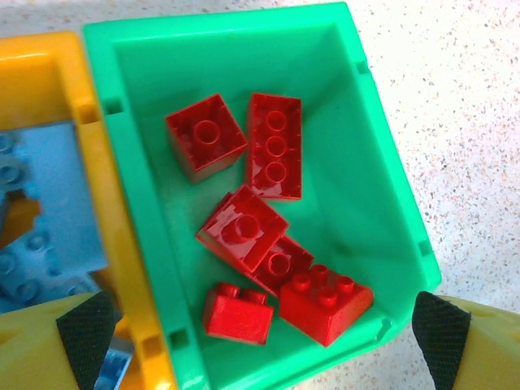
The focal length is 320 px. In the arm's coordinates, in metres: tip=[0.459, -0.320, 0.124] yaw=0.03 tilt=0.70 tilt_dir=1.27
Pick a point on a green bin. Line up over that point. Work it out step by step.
Green bin: pixel (382, 203)
Going straight down, the gripper lands at: (226, 285)
Gap right in the picture ≈ 0.070 m
Gap up in the picture ≈ 0.041 m
Picture right, in the arm's axes = (cos(yaw), sin(yaw)) = (cos(0.03), sin(0.03)) = (1.000, 0.030)
Picture up, in the arm's axes = (-sin(yaw), cos(yaw)) = (-0.030, 1.000)
Move = gap right * picture right + gap up * picture up = 0.070 * (1.000, 0.030) + 0.041 * (-0.030, 1.000) = (0.069, 0.043) m
New position = tip + move = (0.459, -0.320) + (0.069, 0.043) = (0.528, -0.277) m
Length of the move = sqrt(0.069^2 + 0.043^2) = 0.081 m
Already lined up (within 0.02 m)? 0.081 >= 0.02, so no
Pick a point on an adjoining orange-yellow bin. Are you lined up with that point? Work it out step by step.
Adjoining orange-yellow bin: pixel (73, 89)
Going straight down, the gripper lands at: (226, 285)
Gap right in the picture ≈ -0.067 m
Gap up in the picture ≈ 0.077 m
Picture right, in the arm's axes = (cos(yaw), sin(yaw)) = (cos(0.03), sin(0.03)) = (1.000, 0.030)
Picture up, in the arm's axes = (-sin(yaw), cos(yaw)) = (-0.030, 1.000)
Move = gap right * picture right + gap up * picture up = -0.067 * (1.000, 0.030) + 0.077 * (-0.030, 1.000) = (-0.069, 0.075) m
New position = tip + move = (0.459, -0.320) + (-0.069, 0.075) = (0.390, -0.245) m
Length of the move = sqrt((-0.069)^2 + 0.075^2) = 0.102 m
Lined up (within 0.02 m)? 0.102 >= 0.02, so no
